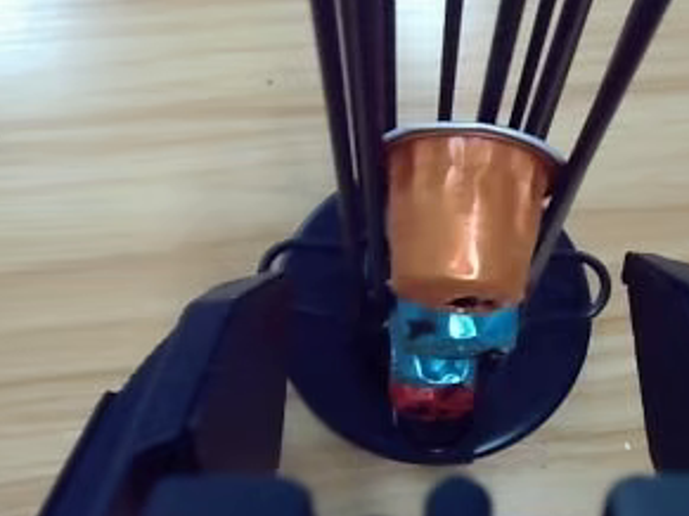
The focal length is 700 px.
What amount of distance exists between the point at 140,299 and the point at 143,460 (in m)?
0.19

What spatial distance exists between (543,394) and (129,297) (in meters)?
0.15

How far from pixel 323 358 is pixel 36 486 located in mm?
97

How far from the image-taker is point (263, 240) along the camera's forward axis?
26.3 centimetres

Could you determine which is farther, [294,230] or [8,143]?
[8,143]

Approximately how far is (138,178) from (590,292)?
0.556ft

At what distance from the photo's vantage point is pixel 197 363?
87mm

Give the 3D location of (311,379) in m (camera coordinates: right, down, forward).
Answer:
(-0.011, 0.040, 0.233)

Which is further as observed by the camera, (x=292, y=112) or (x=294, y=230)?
(x=292, y=112)

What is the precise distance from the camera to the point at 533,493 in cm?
22.0

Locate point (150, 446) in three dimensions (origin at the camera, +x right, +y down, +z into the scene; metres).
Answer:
(-0.020, 0.020, 0.076)

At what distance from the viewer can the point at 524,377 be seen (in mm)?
226

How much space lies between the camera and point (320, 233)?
0.25 m

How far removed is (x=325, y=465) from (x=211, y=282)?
0.08 meters

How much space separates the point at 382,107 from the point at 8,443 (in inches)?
7.48

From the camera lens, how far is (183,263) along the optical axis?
260 mm

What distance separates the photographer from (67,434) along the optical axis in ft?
0.78

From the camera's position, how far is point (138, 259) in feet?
0.86

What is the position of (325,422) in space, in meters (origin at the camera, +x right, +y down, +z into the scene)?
(-0.006, 0.053, 0.229)

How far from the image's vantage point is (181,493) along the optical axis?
0.195ft
